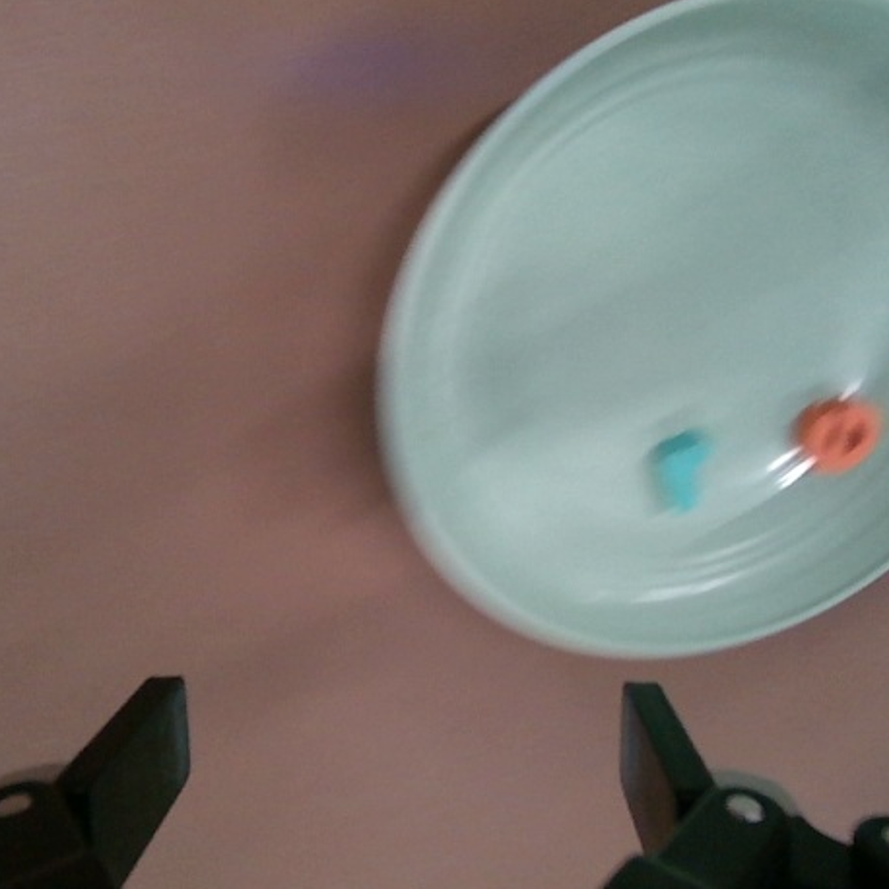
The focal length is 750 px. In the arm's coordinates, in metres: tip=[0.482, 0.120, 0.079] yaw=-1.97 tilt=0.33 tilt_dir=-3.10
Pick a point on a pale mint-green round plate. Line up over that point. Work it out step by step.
Pale mint-green round plate: at (781, 198)
Where the gripper would land: (385, 509)
Offset right in the image ≈ 0.116 m
Offset up in the image ≈ 0.093 m
Image right, in the arm's axes = (cos(yaw), sin(yaw)) = (cos(-1.97), sin(-1.97)) = (-0.389, -0.921)
Image up, in the arm's axes = (-sin(yaw), cos(yaw)) = (0.921, -0.389)
Move = offset right × image right + offset up × image up = 0.116 × (-0.389, -0.921) + 0.093 × (0.921, -0.389) = (0.041, -0.143) m
Target = tip + move = (0.482, 0.120) + (0.041, -0.143) = (0.523, -0.023) m
Length of the move = √(0.041² + (-0.143)²) = 0.149 m
Lined up before the move (within 0.02 m)? 0.149 ≥ 0.02, so no
